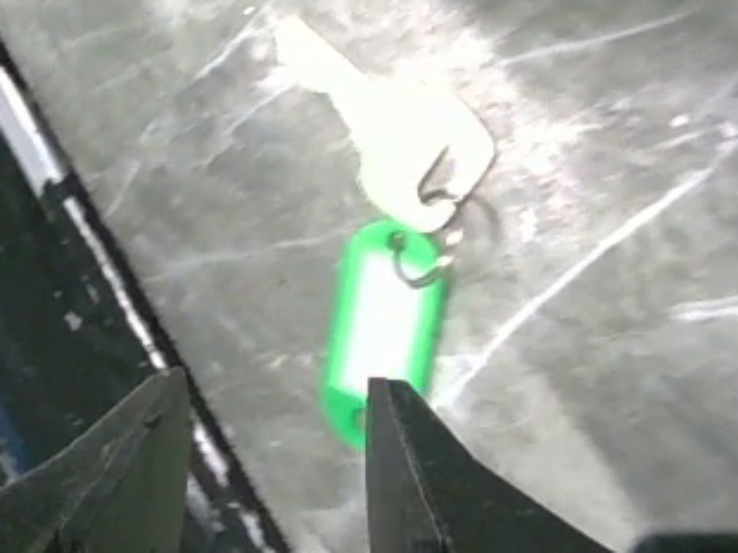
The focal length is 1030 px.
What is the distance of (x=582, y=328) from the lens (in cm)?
18.8

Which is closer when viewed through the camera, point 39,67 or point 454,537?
point 454,537

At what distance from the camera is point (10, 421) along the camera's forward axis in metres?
0.271

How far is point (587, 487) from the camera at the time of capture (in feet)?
0.631

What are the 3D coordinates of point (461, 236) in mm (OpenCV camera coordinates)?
(17, -8, 197)

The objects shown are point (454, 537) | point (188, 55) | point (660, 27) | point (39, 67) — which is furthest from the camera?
point (39, 67)

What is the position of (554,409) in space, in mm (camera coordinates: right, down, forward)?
(34, 25, 193)

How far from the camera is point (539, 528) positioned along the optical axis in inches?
3.44

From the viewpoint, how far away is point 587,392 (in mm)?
189

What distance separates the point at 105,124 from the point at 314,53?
0.201 feet

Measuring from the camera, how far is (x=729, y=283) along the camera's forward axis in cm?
17.4

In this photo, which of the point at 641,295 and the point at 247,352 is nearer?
the point at 641,295

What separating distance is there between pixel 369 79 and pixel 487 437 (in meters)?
0.073

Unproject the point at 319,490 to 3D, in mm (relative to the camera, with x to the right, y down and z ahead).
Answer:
(-11, 46, 224)

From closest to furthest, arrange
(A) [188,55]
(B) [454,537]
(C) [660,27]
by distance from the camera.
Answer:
(B) [454,537], (C) [660,27], (A) [188,55]

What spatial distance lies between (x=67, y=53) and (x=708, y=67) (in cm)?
14.7

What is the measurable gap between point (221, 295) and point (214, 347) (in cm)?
1.3

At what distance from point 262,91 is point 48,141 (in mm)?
66

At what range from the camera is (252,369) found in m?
0.228

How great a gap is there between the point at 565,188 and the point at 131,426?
0.319ft

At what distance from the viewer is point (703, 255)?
175 millimetres

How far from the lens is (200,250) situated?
23.1 cm
